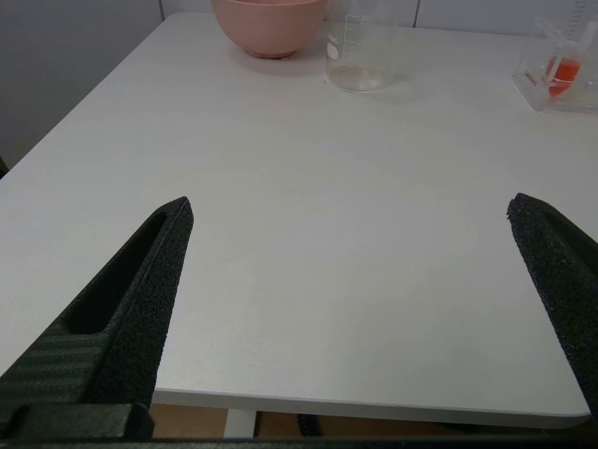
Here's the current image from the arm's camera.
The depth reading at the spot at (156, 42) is 54 centimetres.
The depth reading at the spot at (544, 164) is 36 centimetres.
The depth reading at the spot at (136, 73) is 47 centimetres.
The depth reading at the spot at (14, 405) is 6 centimetres.
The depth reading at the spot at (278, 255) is 28 centimetres.
